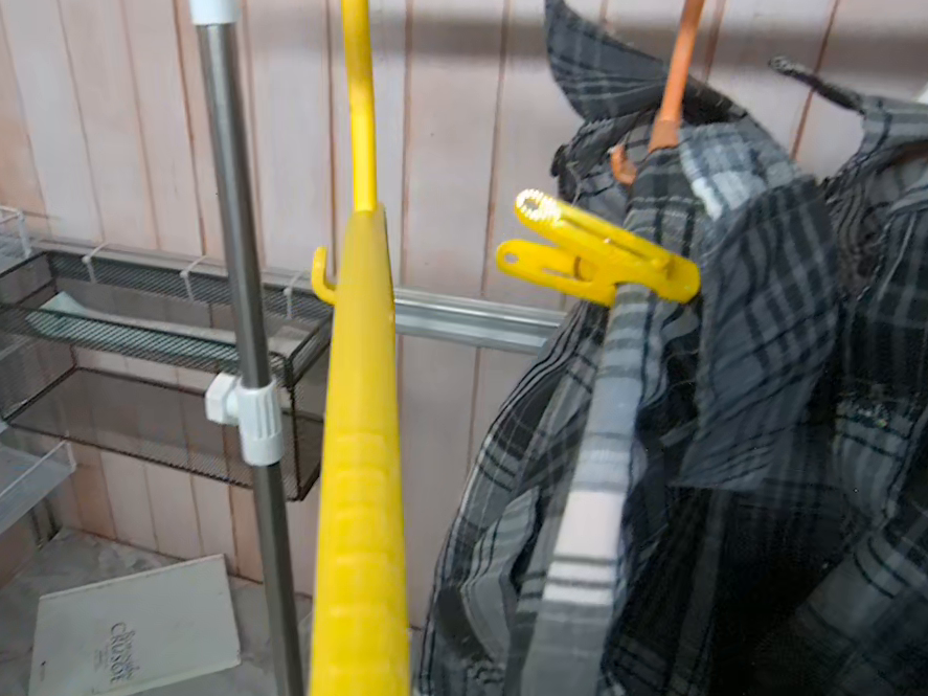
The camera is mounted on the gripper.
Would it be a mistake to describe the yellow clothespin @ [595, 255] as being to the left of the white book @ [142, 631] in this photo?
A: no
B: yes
B
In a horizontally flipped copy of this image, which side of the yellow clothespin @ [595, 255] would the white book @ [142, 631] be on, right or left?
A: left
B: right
B
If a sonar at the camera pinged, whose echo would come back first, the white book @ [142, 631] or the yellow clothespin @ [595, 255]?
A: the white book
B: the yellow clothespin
B
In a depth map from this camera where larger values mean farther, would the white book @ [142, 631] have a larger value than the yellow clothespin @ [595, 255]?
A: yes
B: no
A
